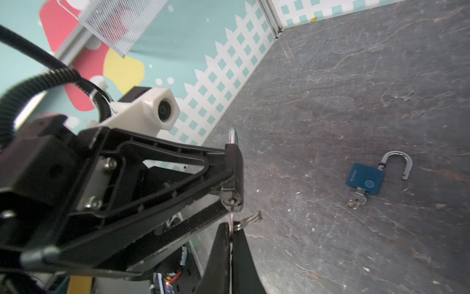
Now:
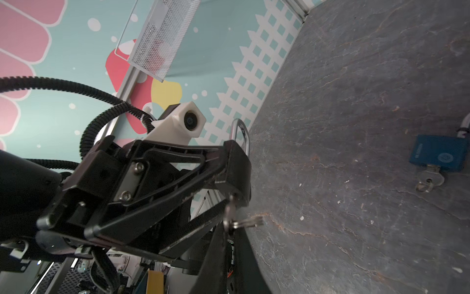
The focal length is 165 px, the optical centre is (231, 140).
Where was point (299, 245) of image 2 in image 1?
[251, 247]
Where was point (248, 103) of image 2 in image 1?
[215, 101]
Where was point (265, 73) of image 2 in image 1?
[236, 76]
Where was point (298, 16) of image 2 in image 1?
[272, 30]
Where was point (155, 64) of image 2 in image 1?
[114, 32]
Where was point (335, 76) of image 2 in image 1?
[298, 96]
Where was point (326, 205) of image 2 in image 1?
[278, 212]
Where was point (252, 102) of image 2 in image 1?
[219, 101]
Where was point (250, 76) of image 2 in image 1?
[221, 74]
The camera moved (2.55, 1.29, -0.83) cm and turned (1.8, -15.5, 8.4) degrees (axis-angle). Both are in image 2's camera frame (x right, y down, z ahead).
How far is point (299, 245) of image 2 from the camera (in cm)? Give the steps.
In image 1: (251, 247)
Lens distortion: small, but non-square pixels can throw off triangulation
Depth by eye ≈ 28.9 cm
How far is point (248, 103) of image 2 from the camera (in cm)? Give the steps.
In image 1: (215, 101)
Lens distortion: small
Corrected for the turn = (215, 101) rotated by (-1.8, 15.5, -8.4) degrees = (255, 106)
Parallax in x = 255 − 248 = 7 px, too small to triangulate
Depth by eye ≈ 67.2 cm
